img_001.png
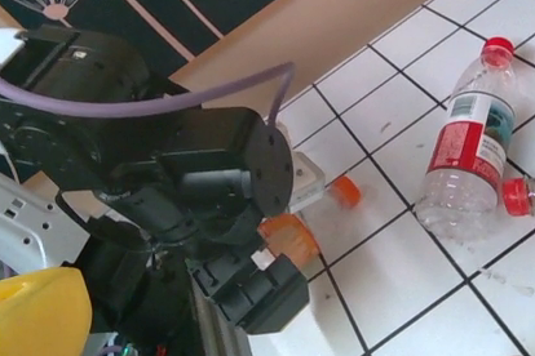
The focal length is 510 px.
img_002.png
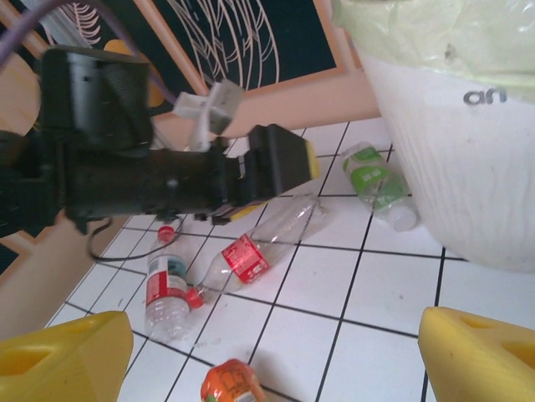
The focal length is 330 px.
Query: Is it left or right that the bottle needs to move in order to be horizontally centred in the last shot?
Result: left
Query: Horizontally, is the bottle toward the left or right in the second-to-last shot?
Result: right
